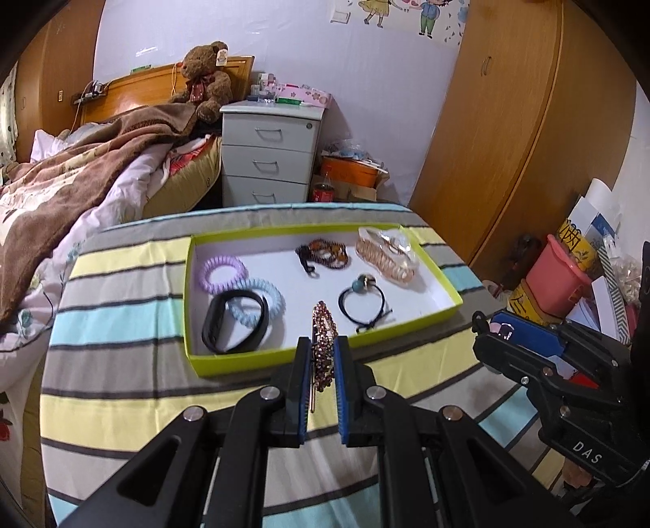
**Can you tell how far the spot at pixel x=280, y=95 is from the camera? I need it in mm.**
948

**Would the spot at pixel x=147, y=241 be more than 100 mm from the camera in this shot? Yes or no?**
Yes.

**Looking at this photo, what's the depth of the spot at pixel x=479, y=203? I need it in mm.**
716

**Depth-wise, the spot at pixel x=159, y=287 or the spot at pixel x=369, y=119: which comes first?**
spot at pixel x=159, y=287

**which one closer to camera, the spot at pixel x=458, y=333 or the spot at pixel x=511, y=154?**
spot at pixel x=458, y=333

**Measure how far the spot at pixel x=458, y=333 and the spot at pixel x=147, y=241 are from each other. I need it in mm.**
411

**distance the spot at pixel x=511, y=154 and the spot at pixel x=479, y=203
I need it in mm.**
222

